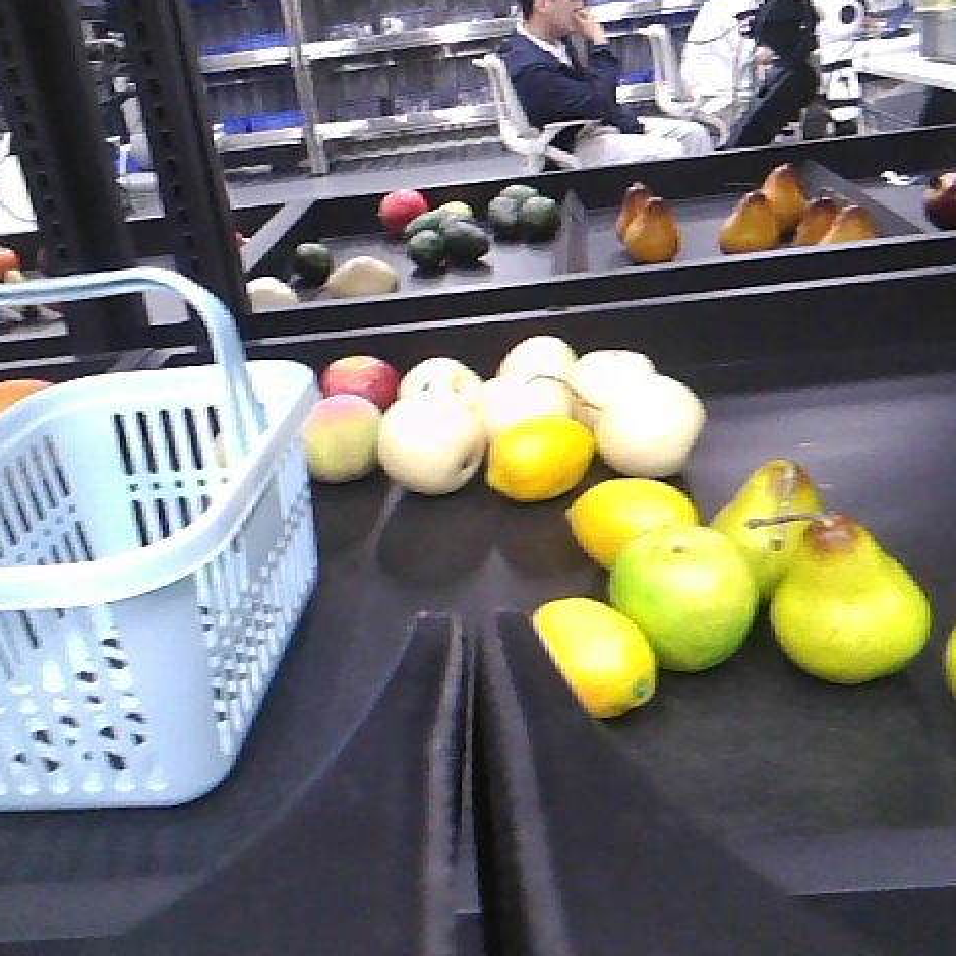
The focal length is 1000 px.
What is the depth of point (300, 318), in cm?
110.9
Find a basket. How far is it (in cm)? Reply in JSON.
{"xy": [76, 594], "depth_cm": 42.3}
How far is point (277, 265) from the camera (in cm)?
146.5
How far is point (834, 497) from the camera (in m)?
0.722
